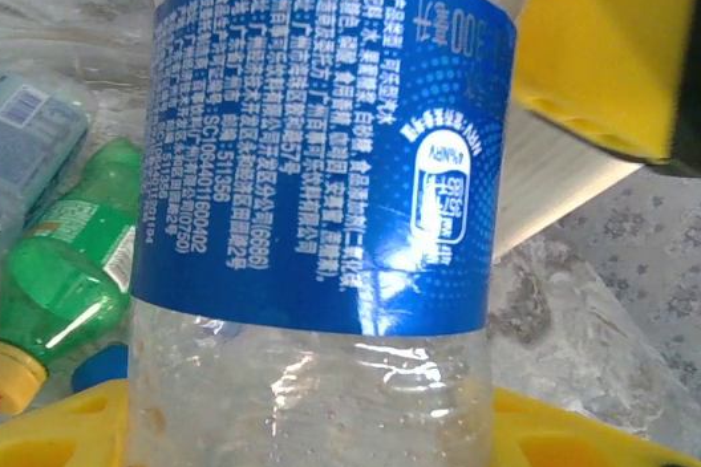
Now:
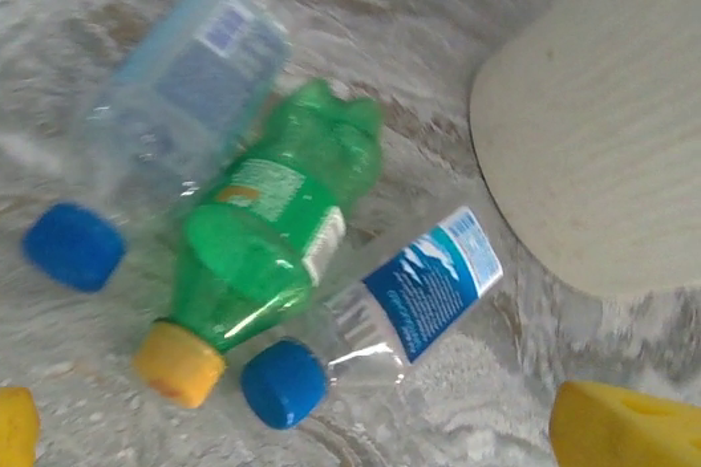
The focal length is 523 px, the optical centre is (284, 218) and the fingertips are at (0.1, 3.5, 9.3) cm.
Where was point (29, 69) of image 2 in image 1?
out of view
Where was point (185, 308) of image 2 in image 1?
[6, 327]
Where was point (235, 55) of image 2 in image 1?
[32, 125]
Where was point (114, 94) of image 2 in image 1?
out of view
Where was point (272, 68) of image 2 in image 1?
[68, 132]
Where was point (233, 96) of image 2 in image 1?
[32, 155]
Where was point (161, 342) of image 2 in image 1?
out of view
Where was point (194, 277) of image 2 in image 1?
[13, 302]
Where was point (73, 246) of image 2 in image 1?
out of view
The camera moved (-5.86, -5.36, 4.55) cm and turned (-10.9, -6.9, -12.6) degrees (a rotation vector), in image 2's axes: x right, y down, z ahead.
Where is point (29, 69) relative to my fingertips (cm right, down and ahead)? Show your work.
Same point in image 1: out of view, so can't triangulate
Estimated depth ~ 23.3 cm
Right of the camera = (x - centre x) * depth / focal length = (29 - 284) * 23.3 / 523 = -11.4 cm
Down from the camera = (y - centre y) * depth / focal length = (69 - 218) * 23.3 / 523 = -6.6 cm
Offset = (right, down, depth) - fingertips = (-11.4, -6.6, 23.3) - (0.1, 3.5, 9.3) = (-11.5, -10.1, 14.0) cm
Between the fingers? no
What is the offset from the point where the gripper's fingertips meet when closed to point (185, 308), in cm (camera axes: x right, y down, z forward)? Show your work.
Same point in image 1: (6, 327)
Lens distortion: small
Without the rotation = (6, 327) rotated by (10.9, 6.9, 12.6) degrees = (79, 171)
Parallax in y = 171 - 308 = -137 px
Pixels from centre = 171 - 218 = -47 px
Depth = (focal length * move down - pixels from centre * move ahead) / parallax = (523 * (-5.36) - (-47) * 4.55) / (-137) = (-2803.28 - (-213.85)) / (-137) = -2589.43 / (-137) = 18.9 cm
Right of the camera = (x - centre x) * depth / focal length = (185 - 284) * 18.9 / 523 = -3.6 cm
Down from the camera = (y - centre y) * depth / focal length = (308 - 218) * 18.9 / 523 = 3.3 cm
Offset = (right, down, depth) - fingertips = (-3.6, 3.3, 18.9) - (0.1, 3.5, 9.3) = (-3.7, -0.2, 9.6) cm
Between the fingers? no
